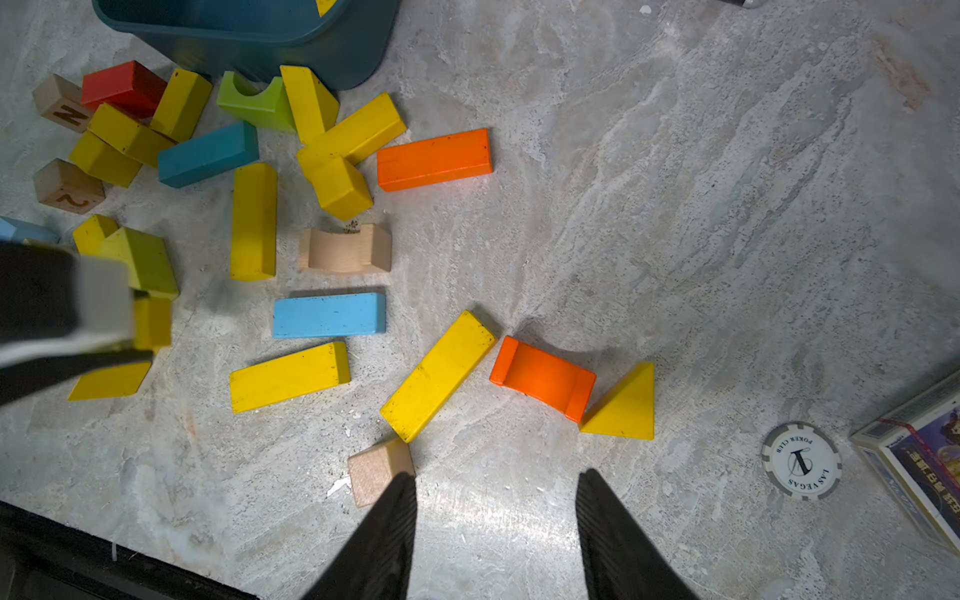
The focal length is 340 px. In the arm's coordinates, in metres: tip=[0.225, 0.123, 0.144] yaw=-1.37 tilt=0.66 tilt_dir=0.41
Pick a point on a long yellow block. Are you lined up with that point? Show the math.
Long yellow block: pixel (465, 344)
Going straight down, the gripper lands at: (518, 414)
Error right in the image ~ -0.036 m
Error up in the image ~ 0.044 m
Image right, in the arm's axes = (cos(yaw), sin(yaw)) = (cos(-1.37), sin(-1.37)) = (0.199, -0.980)
Image up, in the arm's axes = (-sin(yaw), cos(yaw)) = (0.980, 0.199)
Move = error right * image right + error up * image up = -0.036 * (0.199, -0.980) + 0.044 * (0.980, 0.199) = (0.036, 0.044) m
Goal = tip + move = (0.225, 0.123) + (0.036, 0.044) = (0.261, 0.167) m
Length of the move = sqrt(0.036**2 + 0.044**2) = 0.057 m
Lined up (within 0.02 m)? 0.057 >= 0.02, so no
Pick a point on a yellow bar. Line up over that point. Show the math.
Yellow bar: pixel (255, 180)
Going straight down, the gripper lands at: (518, 414)
Error right in the image ~ -0.219 m
Error up in the image ~ 0.172 m
Image right, in the arm's axes = (cos(yaw), sin(yaw)) = (cos(-1.37), sin(-1.37)) = (0.199, -0.980)
Image up, in the arm's axes = (-sin(yaw), cos(yaw)) = (0.980, 0.199)
Move = error right * image right + error up * image up = -0.219 * (0.199, -0.980) + 0.172 * (0.980, 0.199) = (0.125, 0.249) m
Goal = tip + move = (0.225, 0.123) + (0.125, 0.249) = (0.350, 0.372) m
Length of the move = sqrt(0.125**2 + 0.249**2) = 0.279 m
Already lined up (within 0.02 m)? 0.279 >= 0.02, so no
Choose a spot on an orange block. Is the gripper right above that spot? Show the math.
Orange block: pixel (531, 371)
Going straight down, the gripper lands at: (518, 414)
Error right in the image ~ 0.010 m
Error up in the image ~ 0.028 m
Image right, in the arm's axes = (cos(yaw), sin(yaw)) = (cos(-1.37), sin(-1.37)) = (0.199, -0.980)
Image up, in the arm's axes = (-sin(yaw), cos(yaw)) = (0.980, 0.199)
Move = error right * image right + error up * image up = 0.010 * (0.199, -0.980) + 0.028 * (0.980, 0.199) = (0.029, -0.004) m
Goal = tip + move = (0.225, 0.123) + (0.029, -0.004) = (0.254, 0.119) m
Length of the move = sqrt(0.029**2 + (-0.004)**2) = 0.029 m
Lined up (within 0.02 m)? 0.029 >= 0.02, so no
